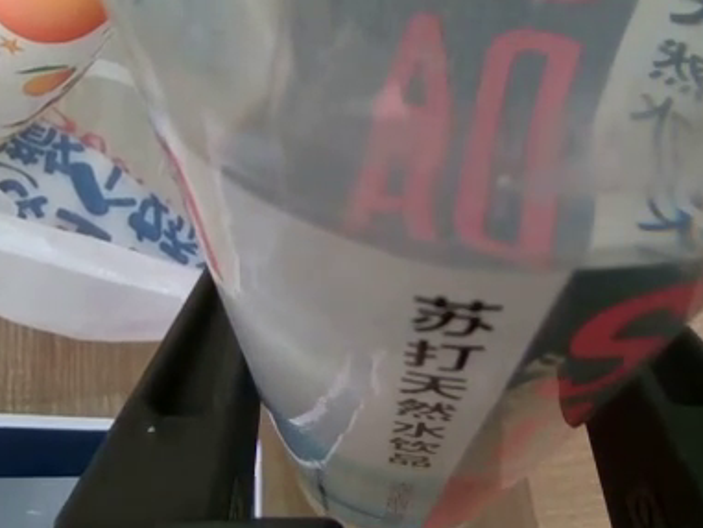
**Say whether the spot at (76, 180) is located less than 47 centimeters from the camera that shot this. Reply YES or NO.**
YES

**Which is further off, the spot at (54, 222) or the spot at (657, 462)?**
That would be the spot at (54, 222).

**Not the pixel distance, the real one: how far is the spot at (144, 479) from the spot at (87, 504) (centimeters)?**
That's roughly 0.7 centimeters.

**the depth at the spot at (165, 493) (centimeters)?**
It's about 7.2 centimeters away.

**How far does the spot at (174, 482) lie from the point of view of this shot (centimeters)?**
It's roughly 7.3 centimeters from the lens.

**Estimate the distance that separates the spot at (165, 493) and the spot at (76, 180). Answer in centimeters.**
Around 19.5 centimeters, point to point.

**Depth to the spot at (87, 504), please. Answer in centimeters.**
Its depth is about 7.1 centimeters.

**The spot at (144, 479) — depth (centimeters)?**
Depth: 7.3 centimeters.

